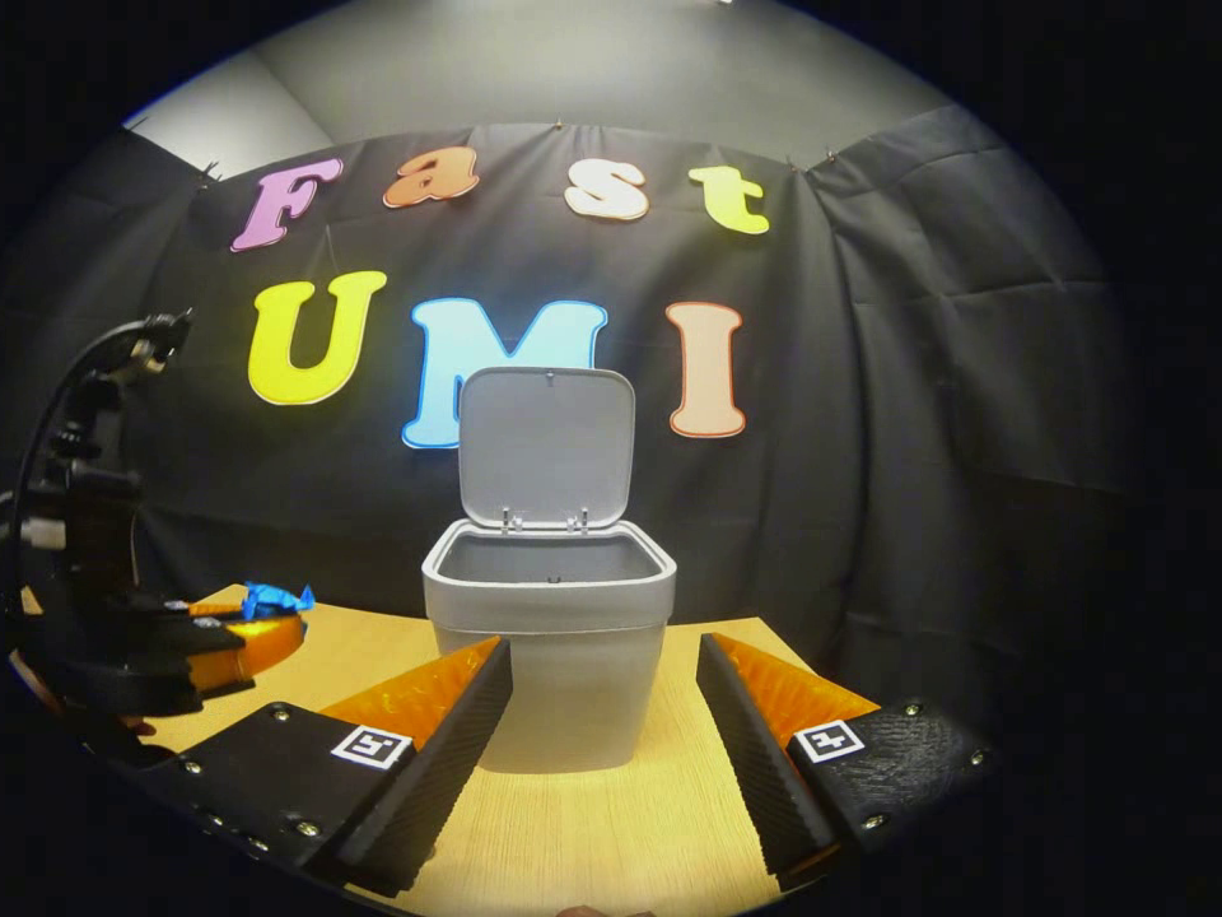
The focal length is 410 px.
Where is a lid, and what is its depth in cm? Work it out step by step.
Pixel: (545, 418)
Opposite edges: (458, 448), (632, 448)
Size in pixels = 632 - 458 = 174 px
Real size ≈ 19.3 cm
Depth = focal length · real size / size in pixels = 410 · 19.3 / 174 = 45.5 cm
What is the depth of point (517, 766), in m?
0.293
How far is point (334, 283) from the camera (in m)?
0.562
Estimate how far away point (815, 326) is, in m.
0.755
